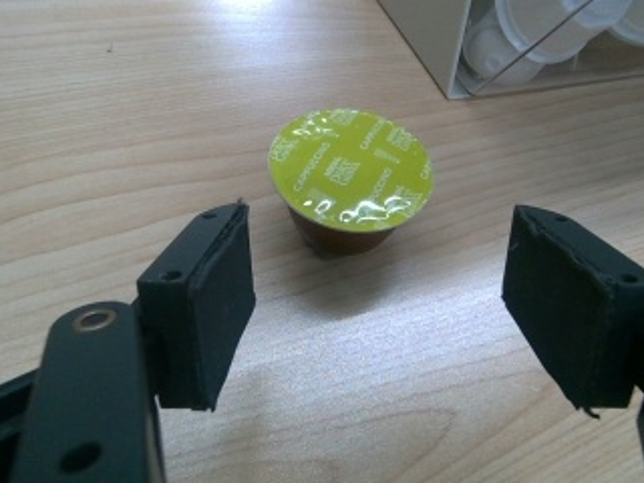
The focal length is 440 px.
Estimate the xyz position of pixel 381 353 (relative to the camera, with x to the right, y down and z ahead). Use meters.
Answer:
(0.020, 0.037, 0.143)

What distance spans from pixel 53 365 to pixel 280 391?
8.0 centimetres

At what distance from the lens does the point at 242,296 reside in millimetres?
102

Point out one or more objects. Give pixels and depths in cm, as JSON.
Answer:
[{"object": "capsule", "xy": [349, 172], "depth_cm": 13.6}]

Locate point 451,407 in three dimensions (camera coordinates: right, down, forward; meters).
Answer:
(0.041, 0.052, 0.134)

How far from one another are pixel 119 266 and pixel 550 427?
15.1 centimetres

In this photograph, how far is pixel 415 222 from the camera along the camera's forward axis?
0.570 ft

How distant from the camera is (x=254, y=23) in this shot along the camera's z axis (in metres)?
0.242

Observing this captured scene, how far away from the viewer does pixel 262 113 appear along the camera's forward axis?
0.202m

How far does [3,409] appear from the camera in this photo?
67mm

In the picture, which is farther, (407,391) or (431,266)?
(431,266)

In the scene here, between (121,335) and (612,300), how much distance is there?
0.079m

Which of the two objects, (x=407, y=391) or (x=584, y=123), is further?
(x=584, y=123)

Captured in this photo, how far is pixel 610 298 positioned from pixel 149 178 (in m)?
0.161

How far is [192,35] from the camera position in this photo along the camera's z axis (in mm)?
231

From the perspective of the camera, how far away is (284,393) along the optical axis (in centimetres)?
13.4

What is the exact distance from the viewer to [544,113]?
8.67 inches

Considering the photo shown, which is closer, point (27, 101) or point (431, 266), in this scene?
point (431, 266)
